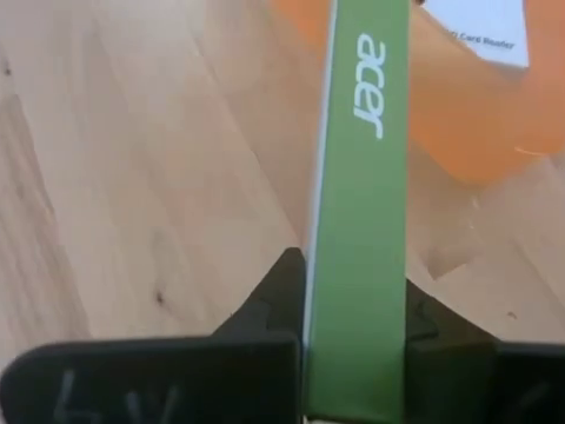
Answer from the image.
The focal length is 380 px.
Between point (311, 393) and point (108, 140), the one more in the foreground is point (311, 393).
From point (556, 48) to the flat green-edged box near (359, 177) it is 23.1 centimetres.
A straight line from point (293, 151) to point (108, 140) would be 9.4 centimetres long.
